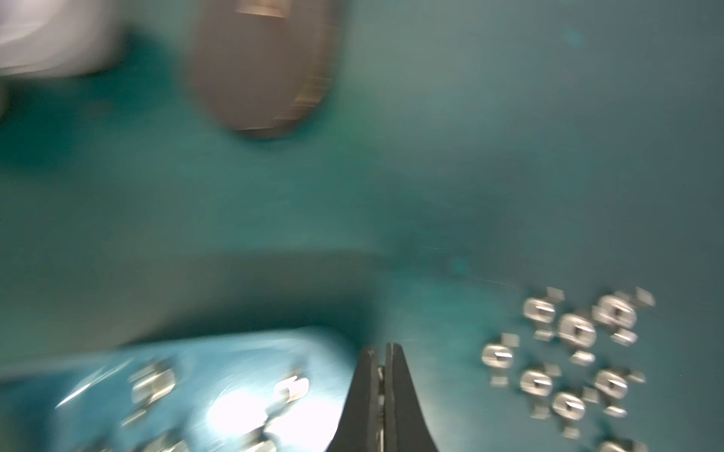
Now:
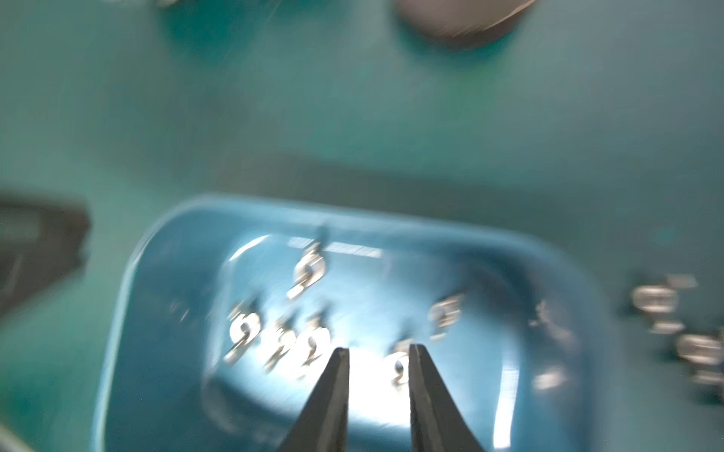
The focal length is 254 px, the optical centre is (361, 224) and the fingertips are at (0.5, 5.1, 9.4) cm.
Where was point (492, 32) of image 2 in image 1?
[302, 118]
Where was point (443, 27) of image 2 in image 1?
[247, 127]
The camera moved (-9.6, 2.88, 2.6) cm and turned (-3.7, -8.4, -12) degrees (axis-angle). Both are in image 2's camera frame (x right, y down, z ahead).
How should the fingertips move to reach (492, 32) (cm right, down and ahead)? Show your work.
Match in image 1: (302, 118)
Lens distortion: small
Without the rotation = (302, 118) rotated by (3.7, 8.4, 12) degrees = (364, 94)
Shift in x = 364 - 492 = -128 px
Pixels from centre = 364 - 361 = 3 px
Depth = (focal length · move right - pixels from centre · move ahead) / shift = (254 · (-9.6) - 3 · 2.6) / (-128) = (-2438.4 - 7.8) / (-128) = -2446.2 / (-128) = 19.1 cm
Right of the camera ≈ 9.9 cm
Down from the camera ≈ -13.5 cm
From the fingertips = (right, down, depth) - fingertips = (9.9, -13.5, 19.1) - (0.5, 5.1, 9.4) = (9.4, -18.6, 9.7) cm
Between the fingers? no
